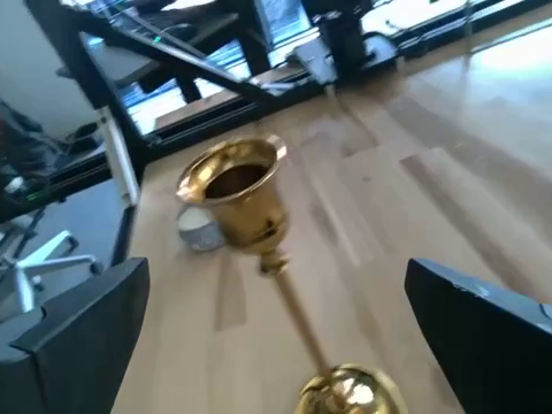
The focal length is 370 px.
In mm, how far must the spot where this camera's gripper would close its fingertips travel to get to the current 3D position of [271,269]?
20

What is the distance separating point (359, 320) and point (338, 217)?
11.4cm

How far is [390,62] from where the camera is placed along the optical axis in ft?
1.801

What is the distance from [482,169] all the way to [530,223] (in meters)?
0.075

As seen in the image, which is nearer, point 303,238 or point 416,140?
point 303,238

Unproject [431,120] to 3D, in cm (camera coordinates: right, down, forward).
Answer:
(17.7, -9.9, 43.8)

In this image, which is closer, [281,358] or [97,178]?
[281,358]

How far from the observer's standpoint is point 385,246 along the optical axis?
1.053 feet

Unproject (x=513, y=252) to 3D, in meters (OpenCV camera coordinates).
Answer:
(0.172, 0.033, 0.281)

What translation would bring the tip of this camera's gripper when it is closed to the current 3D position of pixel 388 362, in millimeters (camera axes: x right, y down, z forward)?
(70, 83, 138)

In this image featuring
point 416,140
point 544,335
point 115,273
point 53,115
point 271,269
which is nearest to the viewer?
point 544,335

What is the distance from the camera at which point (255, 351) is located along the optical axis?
0.926 ft

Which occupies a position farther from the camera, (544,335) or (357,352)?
(357,352)

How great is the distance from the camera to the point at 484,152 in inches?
14.55

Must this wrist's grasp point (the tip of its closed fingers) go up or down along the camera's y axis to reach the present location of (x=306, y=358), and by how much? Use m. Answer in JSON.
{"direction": "down", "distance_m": 0.089}

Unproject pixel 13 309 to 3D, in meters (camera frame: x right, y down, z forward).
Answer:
(-1.356, 0.532, 1.816)

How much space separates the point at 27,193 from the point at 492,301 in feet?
2.342

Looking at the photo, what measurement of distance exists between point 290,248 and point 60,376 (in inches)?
11.64

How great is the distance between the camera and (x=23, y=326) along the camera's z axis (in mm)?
61

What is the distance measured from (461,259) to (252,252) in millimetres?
228

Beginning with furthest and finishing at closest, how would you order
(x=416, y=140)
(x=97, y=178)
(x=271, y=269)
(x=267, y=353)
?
(x=97, y=178), (x=416, y=140), (x=267, y=353), (x=271, y=269)

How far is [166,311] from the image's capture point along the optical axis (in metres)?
0.340

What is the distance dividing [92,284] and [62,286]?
205.5cm

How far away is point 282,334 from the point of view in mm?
287

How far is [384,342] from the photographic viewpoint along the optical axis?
0.259m

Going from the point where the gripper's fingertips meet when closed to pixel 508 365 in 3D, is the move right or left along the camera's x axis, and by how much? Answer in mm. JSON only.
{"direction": "right", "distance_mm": 42}

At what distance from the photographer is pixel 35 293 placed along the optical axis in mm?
1841
